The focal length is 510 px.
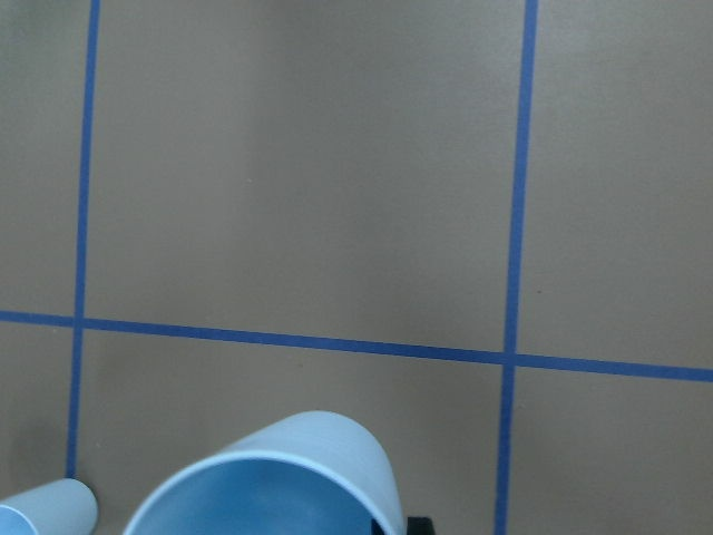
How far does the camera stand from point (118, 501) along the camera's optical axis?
1.568 feet

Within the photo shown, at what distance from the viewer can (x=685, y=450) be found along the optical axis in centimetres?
40.1

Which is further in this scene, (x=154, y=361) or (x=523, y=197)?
(x=154, y=361)

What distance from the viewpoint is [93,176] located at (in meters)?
0.49

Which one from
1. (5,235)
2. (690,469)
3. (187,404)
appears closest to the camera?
(690,469)

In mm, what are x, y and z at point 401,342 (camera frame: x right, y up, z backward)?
(38, -66, -438)

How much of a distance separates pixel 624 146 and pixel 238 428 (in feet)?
1.32

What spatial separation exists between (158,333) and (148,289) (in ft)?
0.14

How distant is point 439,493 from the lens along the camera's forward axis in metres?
0.43

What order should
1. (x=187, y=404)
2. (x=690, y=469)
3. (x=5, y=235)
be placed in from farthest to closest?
(x=5, y=235) → (x=187, y=404) → (x=690, y=469)

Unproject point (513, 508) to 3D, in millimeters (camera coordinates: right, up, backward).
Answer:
(128, -200, -421)

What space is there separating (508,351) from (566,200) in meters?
0.13

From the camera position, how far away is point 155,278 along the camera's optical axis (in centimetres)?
47.4

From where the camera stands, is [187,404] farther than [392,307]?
Yes

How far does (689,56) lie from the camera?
0.40 metres

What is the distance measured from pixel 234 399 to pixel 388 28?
353 millimetres

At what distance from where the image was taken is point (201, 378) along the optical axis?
466mm

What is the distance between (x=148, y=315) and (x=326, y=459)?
357 mm

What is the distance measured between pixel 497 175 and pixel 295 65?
7.93 inches

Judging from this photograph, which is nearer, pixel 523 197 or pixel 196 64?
pixel 523 197

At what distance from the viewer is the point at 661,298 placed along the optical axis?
0.41 m

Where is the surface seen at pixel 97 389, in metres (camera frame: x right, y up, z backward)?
(-0.244, -0.116, -0.483)

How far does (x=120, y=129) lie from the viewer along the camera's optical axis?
48.2 cm
